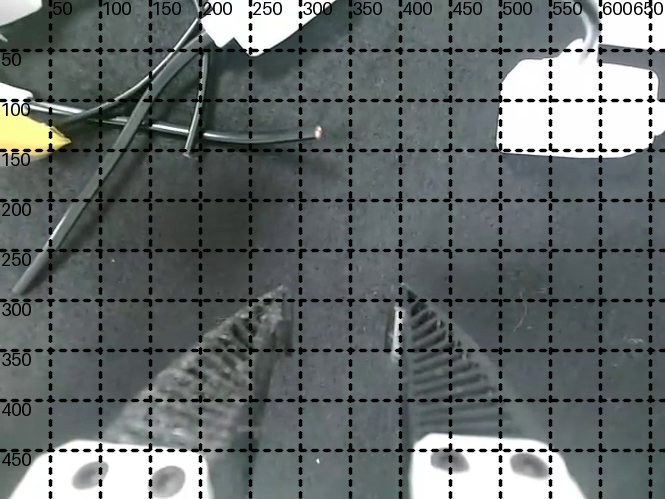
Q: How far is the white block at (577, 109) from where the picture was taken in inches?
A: The distance between the lens and the white block at (577, 109) is 6.5 in.
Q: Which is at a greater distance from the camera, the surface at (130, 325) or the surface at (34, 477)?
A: Of the surface at (130, 325) and the surface at (34, 477), the one sitting further away is the surface at (130, 325).
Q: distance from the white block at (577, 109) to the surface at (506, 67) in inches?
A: A straight line from the white block at (577, 109) to the surface at (506, 67) would be 1.2 in long.
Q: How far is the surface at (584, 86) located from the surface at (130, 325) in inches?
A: Measured point to point, the surface at (584, 86) and the surface at (130, 325) are 7.5 in apart.
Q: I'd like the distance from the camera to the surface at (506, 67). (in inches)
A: Along the camera's viewing axis, the surface at (506, 67) is 7.1 in out.
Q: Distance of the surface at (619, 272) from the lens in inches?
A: The z-distance from the camera to the surface at (619, 272) is 7.0 in.
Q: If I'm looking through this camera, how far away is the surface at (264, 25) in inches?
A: The distance from the camera to the surface at (264, 25) comes out to 6.8 in.
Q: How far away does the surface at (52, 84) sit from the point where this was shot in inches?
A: The surface at (52, 84) is at a depth of 7.7 in.
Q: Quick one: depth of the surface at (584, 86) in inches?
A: From where the picture was taken, the surface at (584, 86) is about 6.4 in away.
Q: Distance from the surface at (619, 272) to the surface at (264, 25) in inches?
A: The surface at (619, 272) lies at a distance from the surface at (264, 25) of about 6.3 in.
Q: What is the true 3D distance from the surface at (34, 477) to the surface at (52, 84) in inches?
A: The surface at (34, 477) and the surface at (52, 84) sit about 6.8 in from each other.
